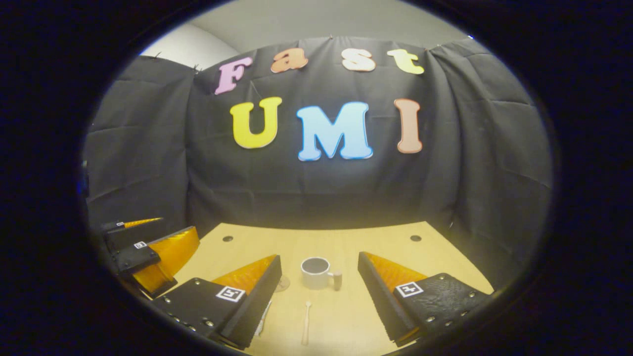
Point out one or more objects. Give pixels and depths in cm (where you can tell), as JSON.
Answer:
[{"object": "white ceramic cup", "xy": [317, 272]}, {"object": "thin white toothbrush", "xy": [306, 327]}, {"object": "coaster", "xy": [283, 283], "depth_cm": 36.5}, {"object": "desktop", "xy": [376, 247], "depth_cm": 53.7}, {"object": "toothpaste tube", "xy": [261, 322]}]

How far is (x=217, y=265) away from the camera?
0.401 metres

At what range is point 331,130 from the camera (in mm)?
699

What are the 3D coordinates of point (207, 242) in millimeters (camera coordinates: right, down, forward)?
(-486, 303, 534)

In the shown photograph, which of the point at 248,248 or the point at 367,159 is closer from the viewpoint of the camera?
the point at 248,248

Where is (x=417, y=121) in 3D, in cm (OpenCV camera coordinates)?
(52.2, -36.0, 65.3)

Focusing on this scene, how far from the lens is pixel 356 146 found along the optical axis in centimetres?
69.5

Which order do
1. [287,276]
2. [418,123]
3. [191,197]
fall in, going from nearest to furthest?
[287,276]
[418,123]
[191,197]

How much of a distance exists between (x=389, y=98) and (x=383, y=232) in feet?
2.473

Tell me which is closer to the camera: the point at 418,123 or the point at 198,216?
the point at 418,123

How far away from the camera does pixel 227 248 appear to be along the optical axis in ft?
1.691

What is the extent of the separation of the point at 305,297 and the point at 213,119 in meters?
1.051

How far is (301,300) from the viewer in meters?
0.302

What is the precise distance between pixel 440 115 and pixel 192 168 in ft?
5.012

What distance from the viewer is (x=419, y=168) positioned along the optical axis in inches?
27.04

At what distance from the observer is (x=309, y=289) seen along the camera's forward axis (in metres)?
0.346

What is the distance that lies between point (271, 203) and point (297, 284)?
1.593 ft

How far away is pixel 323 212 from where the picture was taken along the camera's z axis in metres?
0.744
